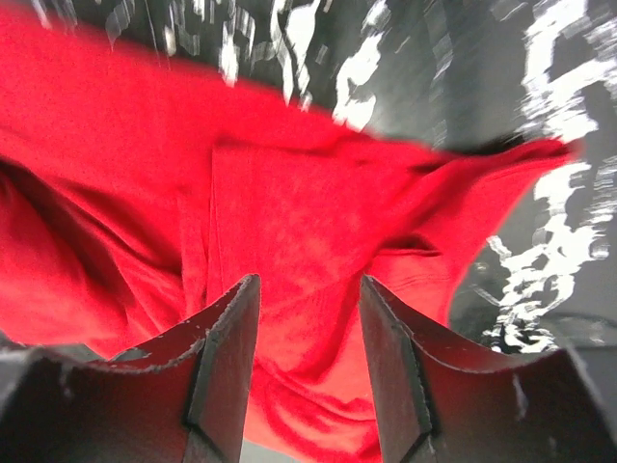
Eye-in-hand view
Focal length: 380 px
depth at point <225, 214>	0.24 m
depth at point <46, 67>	0.20 m
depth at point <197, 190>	0.24 m
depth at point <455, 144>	0.24 m
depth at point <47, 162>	0.22 m
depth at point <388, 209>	0.24 m
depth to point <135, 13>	0.22 m
